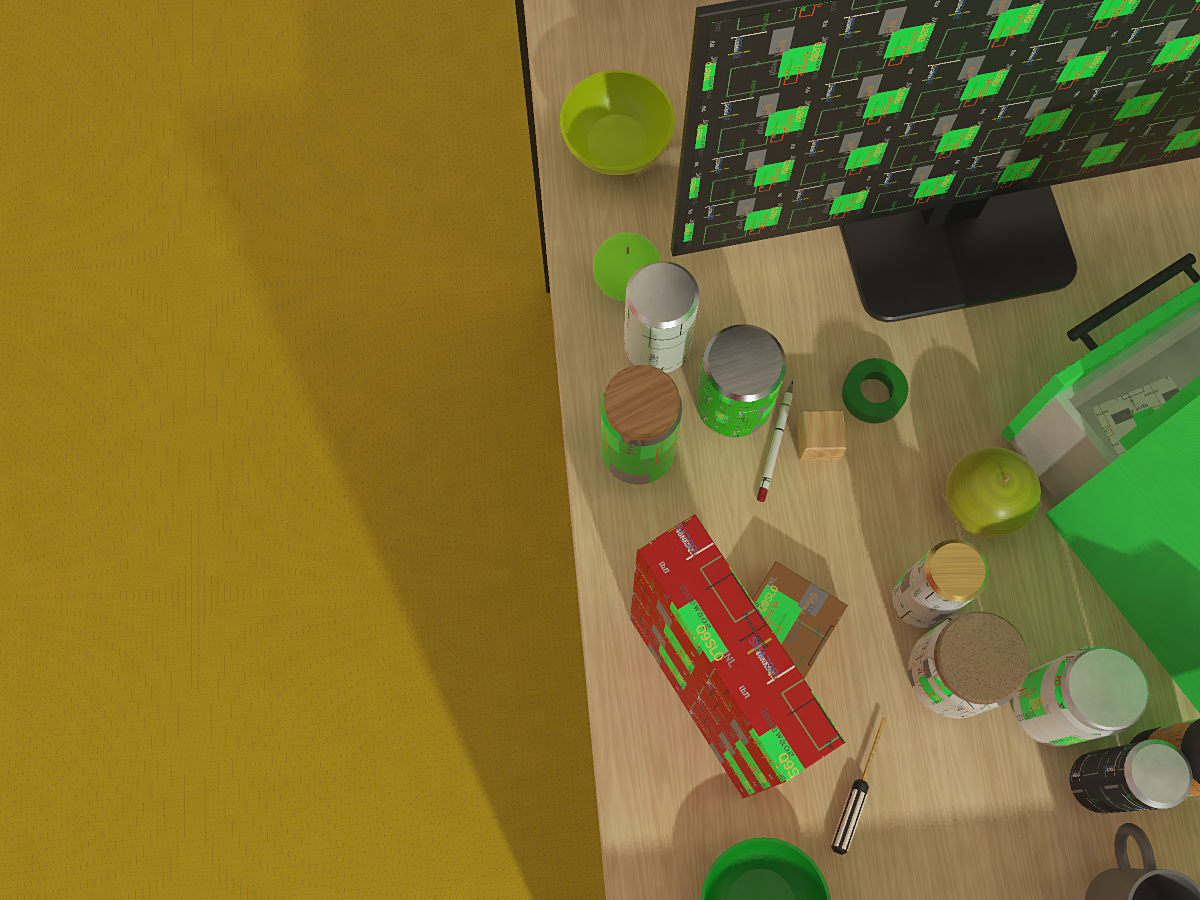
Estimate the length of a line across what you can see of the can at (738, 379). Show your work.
Physical size ≈ 7.1 cm
Edges: (701, 367), (777, 393)
Size in pixels = √((777 - 701)² + (393 - 367)²) = 80 px
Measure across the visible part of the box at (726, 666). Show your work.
Physical size ≈ 18.6 cm
Edges: (646, 544), (796, 773)
Size in pixels = √((796 - 646)² + (773 - 544)²) = 274 px
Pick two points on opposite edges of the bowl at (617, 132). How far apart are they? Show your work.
Physical size ≈ 10.6 cm
Edges: (617, 70), (617, 174)
Size in pixels = 174 - 70 = 104 px
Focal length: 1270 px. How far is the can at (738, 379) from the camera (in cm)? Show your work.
Distance from the camera = focal length · physical size / size in pixels = 1270 · 7.1 / 80 = 112.7 cm
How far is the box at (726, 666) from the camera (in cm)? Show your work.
Distance from the camera = focal length · physical size / size in pixels = 1270 · 18.6 / 274 = 86.2 cm
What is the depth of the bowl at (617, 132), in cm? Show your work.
Distance from the camera = focal length · physical size / size in pixels = 1270 · 10.6 / 104 = 129.4 cm
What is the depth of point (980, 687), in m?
1.053
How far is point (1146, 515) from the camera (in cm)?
103.8
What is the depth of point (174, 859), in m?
1.936
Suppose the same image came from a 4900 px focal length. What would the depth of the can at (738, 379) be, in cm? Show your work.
Distance from the camera = focal length · physical size / size in pixels = 4900 · 7.1 / 80 = 434.9 cm
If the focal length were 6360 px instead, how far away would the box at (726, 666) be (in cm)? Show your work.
Distance from the camera = focal length · physical size / size in pixels = 6360 · 18.6 / 274 = 431.7 cm
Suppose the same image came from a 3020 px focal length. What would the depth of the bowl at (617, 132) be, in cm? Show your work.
Distance from the camera = focal length · physical size / size in pixels = 3020 · 10.6 / 104 = 307.8 cm
